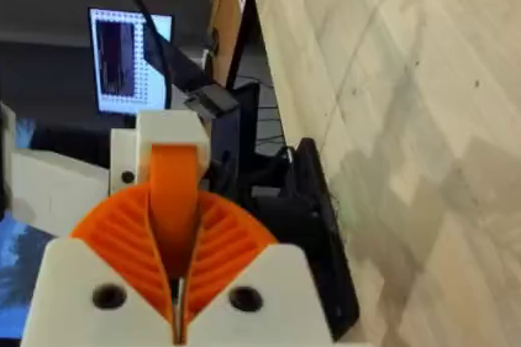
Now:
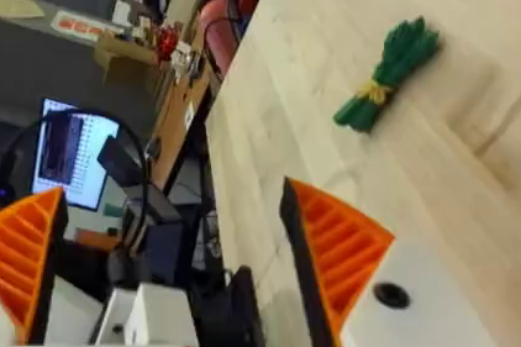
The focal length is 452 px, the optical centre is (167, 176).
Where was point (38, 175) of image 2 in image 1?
[102, 92]
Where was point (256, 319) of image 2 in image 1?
[324, 193]
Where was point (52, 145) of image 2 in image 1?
[107, 57]
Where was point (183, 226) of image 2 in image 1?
[241, 111]
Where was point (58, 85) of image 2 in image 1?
out of view
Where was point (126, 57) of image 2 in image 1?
out of view
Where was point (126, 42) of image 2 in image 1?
out of view
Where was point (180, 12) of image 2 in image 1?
out of view
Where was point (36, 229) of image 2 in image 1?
on the gripper
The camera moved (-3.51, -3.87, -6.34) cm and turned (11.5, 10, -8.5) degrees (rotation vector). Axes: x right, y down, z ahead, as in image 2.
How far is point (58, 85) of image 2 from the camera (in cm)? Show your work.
Match in image 1: out of view, so can't triangulate
Estimated depth ≈ 246.3 cm
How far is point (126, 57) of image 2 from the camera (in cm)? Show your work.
Match in image 1: out of view, so can't triangulate
Estimated depth ≈ 237.8 cm
